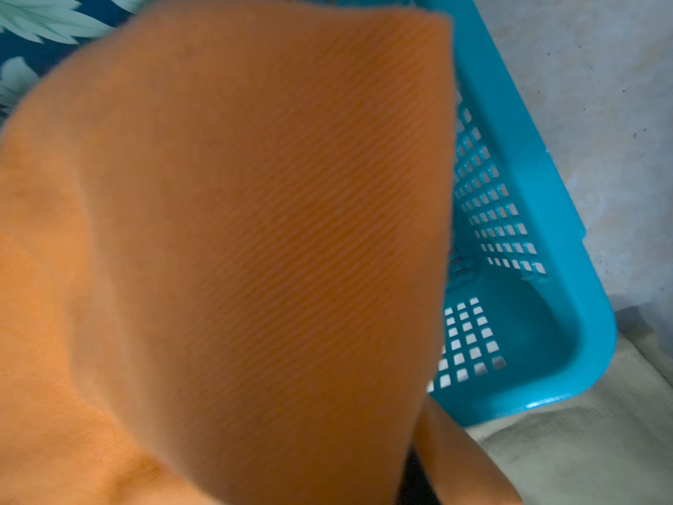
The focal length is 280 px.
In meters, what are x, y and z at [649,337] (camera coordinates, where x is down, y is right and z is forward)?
(0.057, 0.223, 0.197)

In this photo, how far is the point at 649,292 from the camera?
0.659 feet

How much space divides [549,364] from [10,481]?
210 millimetres

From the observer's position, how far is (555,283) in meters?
0.136

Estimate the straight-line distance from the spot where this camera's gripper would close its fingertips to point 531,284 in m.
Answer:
0.134

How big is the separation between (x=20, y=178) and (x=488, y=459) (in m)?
0.143

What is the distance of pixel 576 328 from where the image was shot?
0.435 feet

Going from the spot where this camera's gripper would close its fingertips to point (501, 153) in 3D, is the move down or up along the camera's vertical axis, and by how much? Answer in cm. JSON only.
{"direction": "up", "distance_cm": 9.2}

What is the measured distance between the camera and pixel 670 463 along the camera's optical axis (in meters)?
0.182

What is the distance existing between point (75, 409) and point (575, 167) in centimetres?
30.1

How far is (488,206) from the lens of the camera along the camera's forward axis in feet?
0.550

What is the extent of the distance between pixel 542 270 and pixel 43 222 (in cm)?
19.7

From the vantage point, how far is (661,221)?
19.5 cm

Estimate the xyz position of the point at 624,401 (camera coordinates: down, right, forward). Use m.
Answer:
(0.096, 0.199, 0.192)

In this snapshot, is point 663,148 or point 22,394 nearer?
point 22,394

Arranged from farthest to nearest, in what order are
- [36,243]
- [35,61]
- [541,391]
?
[35,61] → [541,391] → [36,243]

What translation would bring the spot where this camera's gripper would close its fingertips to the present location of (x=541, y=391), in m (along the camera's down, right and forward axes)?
(0.014, 0.099, 0.042)

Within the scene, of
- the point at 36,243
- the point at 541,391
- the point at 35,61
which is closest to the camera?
the point at 36,243

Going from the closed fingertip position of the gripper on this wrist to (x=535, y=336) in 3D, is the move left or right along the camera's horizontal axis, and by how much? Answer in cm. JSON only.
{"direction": "right", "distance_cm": 10.7}

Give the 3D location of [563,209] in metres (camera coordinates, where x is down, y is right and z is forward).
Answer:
(-0.018, 0.103, 0.126)

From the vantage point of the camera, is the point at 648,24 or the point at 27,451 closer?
the point at 27,451

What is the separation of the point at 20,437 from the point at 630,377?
31.6 centimetres

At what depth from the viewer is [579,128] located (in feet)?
0.672

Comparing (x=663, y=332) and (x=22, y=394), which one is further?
(x=663, y=332)

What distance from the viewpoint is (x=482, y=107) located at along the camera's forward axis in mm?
127

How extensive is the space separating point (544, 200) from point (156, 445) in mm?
158

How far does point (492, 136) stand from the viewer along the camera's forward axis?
0.131 m
